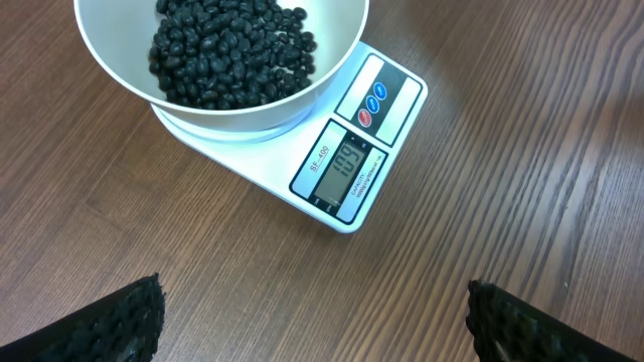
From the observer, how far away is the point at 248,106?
0.229 m

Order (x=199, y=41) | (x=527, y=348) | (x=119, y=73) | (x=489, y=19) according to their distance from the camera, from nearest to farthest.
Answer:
(x=527, y=348) < (x=119, y=73) < (x=199, y=41) < (x=489, y=19)

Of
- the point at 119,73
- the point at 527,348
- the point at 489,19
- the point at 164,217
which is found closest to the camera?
the point at 527,348

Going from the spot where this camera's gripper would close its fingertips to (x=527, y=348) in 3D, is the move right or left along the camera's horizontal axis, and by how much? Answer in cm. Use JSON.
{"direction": "right", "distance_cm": 4.7}

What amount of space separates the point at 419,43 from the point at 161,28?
22.6cm

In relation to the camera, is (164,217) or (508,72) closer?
(164,217)

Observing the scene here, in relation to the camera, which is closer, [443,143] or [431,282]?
[431,282]

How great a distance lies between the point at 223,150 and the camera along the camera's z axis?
0.813ft

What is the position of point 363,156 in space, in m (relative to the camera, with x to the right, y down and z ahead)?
(0.032, -0.020, 0.261)

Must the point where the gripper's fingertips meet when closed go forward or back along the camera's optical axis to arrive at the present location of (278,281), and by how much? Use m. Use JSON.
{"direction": "forward", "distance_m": 0.154}

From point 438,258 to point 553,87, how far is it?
0.693 feet

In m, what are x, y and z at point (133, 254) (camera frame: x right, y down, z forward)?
(-0.143, 0.055, 0.245)

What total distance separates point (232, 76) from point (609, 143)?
0.348 meters

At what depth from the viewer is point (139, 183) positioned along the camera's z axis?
25.9 centimetres

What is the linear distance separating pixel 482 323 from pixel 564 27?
1.244 feet

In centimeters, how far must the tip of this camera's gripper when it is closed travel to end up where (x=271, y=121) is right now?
13.1

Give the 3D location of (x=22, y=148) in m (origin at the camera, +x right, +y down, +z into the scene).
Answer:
(-0.240, -0.027, 0.258)

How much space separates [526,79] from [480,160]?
10.3 cm

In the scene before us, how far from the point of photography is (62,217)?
0.812ft

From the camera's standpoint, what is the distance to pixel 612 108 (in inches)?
12.55

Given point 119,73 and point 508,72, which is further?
point 508,72

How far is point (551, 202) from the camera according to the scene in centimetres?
28.7

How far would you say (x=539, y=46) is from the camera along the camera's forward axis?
0.328 meters

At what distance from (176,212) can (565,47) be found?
0.405 metres

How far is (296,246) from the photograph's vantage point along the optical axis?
0.257 metres

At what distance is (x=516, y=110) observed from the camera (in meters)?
0.307

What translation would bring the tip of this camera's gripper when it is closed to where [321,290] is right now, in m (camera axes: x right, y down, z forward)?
(0.000, 0.049, 0.156)
